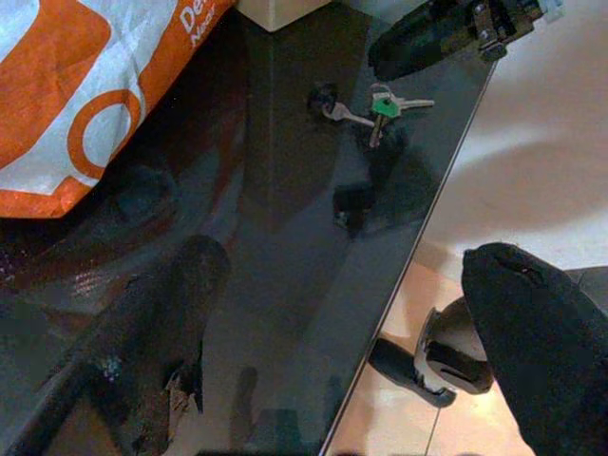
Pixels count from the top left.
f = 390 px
1. Depth-wise, which is further back, the keys located at (375,105) or the spot at pixel (288,258)?
the keys located at (375,105)
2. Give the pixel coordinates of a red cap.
red cap not found
3. I want to know how far the spot at pixel (313,112) is from the camera. Roughly is fine.
~32 cm
4. Distance of the spot at pixel (523,413) from camera < 12 cm?
yep
